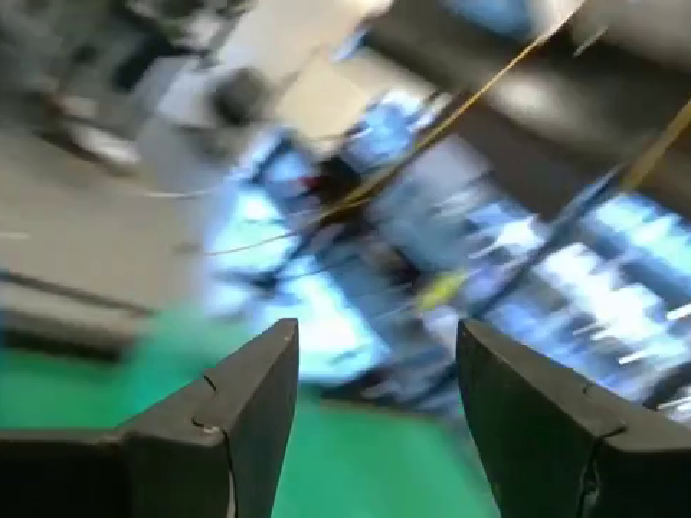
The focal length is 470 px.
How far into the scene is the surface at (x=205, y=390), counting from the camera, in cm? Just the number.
6.9
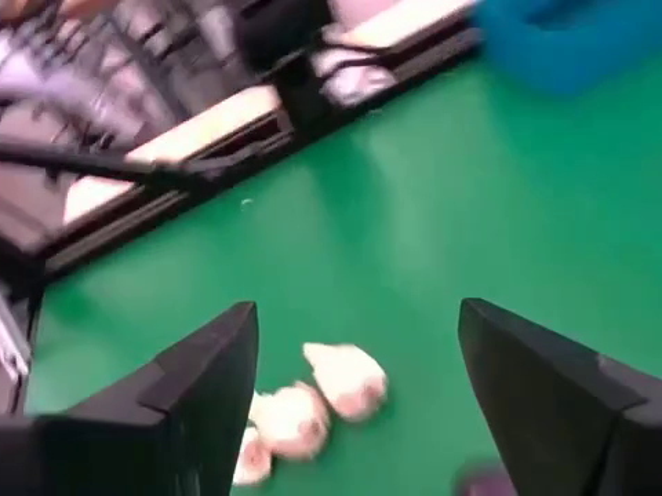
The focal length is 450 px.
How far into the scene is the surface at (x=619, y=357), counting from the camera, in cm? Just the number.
26.4
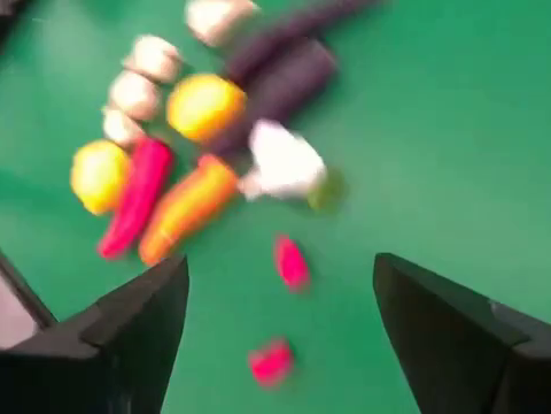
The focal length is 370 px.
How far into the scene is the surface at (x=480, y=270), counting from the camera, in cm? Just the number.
28.5
